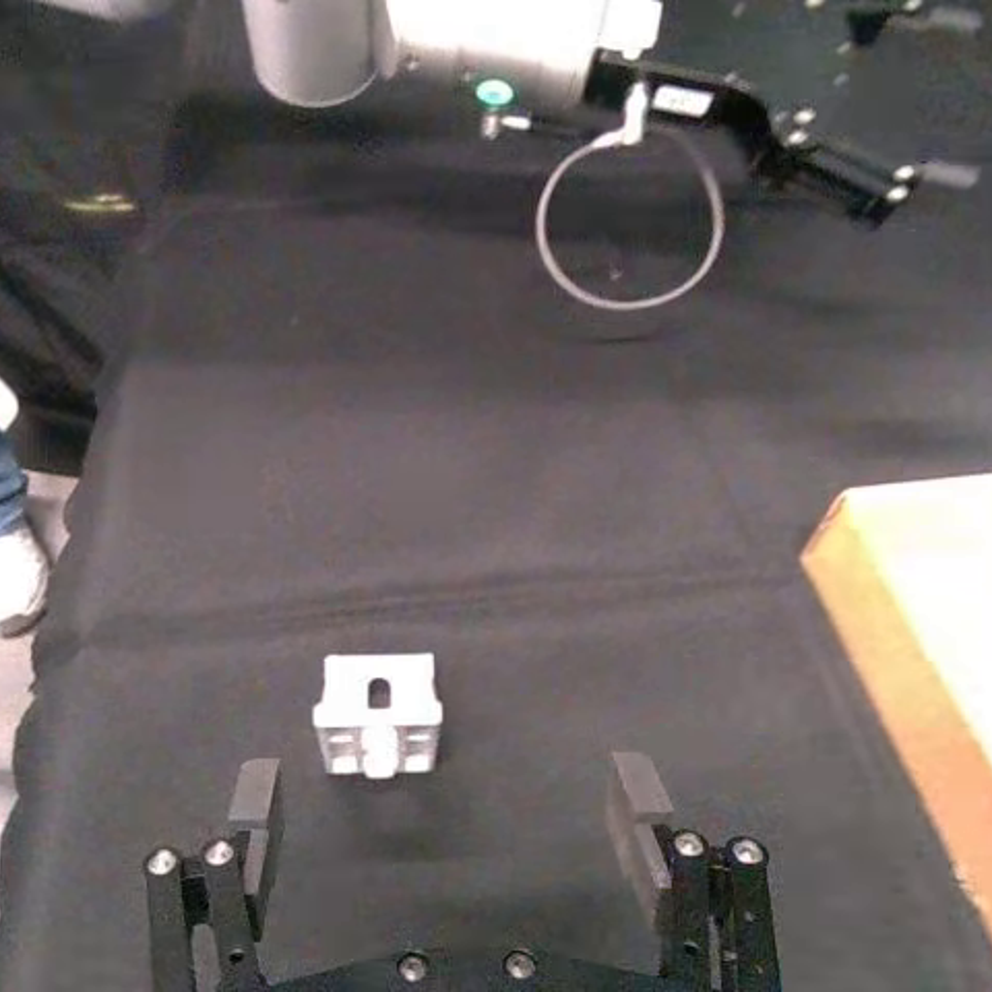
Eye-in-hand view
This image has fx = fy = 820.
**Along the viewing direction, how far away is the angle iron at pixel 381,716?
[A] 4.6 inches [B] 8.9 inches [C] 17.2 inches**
B

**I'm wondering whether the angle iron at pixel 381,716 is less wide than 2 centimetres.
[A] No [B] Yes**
A

